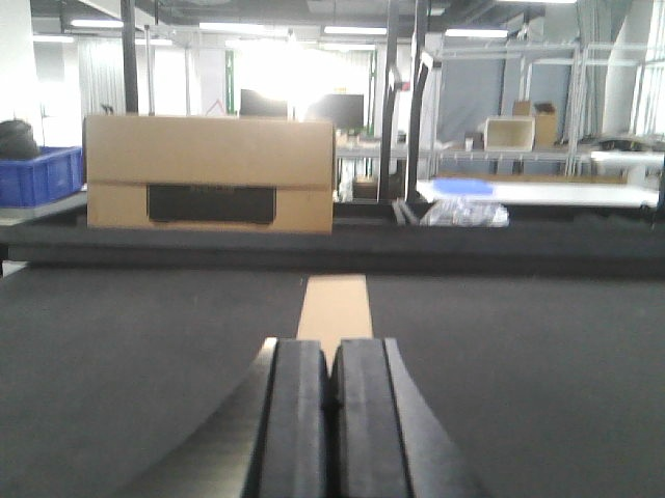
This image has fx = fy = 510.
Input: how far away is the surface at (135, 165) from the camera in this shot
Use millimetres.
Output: 975mm
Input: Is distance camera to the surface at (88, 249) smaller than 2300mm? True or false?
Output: True
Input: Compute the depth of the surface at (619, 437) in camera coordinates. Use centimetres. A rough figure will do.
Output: 50cm
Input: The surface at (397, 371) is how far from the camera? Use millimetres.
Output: 100mm
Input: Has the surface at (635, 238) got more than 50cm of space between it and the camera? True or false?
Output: True
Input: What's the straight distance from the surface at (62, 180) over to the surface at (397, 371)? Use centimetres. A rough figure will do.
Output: 191cm
